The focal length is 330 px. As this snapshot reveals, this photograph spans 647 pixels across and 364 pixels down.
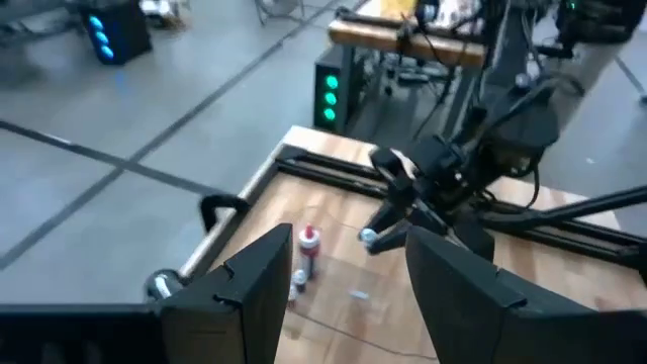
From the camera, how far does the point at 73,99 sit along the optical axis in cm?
260.5

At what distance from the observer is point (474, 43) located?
1445 millimetres

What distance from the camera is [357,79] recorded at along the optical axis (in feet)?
6.726

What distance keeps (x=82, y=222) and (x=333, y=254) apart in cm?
170.1

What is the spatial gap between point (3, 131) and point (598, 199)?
10.572ft

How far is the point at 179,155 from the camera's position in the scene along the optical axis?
2.154 m

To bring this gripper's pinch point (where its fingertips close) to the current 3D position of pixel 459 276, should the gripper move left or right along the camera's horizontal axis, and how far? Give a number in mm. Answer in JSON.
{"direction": "right", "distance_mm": 19}

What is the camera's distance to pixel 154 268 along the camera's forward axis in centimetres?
152.1

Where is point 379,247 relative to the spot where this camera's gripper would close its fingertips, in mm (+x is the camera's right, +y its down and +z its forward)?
(50, 51, 257)

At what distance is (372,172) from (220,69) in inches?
113.16

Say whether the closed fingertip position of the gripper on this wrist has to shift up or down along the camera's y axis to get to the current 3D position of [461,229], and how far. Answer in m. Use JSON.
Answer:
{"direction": "down", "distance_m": 0.027}

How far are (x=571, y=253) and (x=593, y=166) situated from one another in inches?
84.00

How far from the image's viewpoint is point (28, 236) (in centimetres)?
162.2

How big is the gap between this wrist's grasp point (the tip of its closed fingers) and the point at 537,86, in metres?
0.290

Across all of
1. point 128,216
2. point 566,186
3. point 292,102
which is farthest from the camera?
point 292,102

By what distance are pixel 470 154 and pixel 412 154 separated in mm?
59

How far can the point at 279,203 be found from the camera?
0.673m

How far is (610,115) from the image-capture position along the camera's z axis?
2.761m

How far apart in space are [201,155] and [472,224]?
2093 millimetres

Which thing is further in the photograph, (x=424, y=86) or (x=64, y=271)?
(x=424, y=86)

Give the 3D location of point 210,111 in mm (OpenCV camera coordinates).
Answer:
(-913, -575, 2584)

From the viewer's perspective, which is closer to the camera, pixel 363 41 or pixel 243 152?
pixel 363 41

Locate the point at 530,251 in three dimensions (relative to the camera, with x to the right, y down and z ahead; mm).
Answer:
(393, 129, 625)

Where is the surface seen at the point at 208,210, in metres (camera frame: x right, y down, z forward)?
(-0.226, 0.051, 0.630)

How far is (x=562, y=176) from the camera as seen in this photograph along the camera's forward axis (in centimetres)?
214.2

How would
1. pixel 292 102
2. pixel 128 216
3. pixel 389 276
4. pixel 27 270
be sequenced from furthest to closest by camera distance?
pixel 292 102, pixel 128 216, pixel 27 270, pixel 389 276

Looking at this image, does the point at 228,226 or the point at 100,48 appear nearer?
the point at 228,226
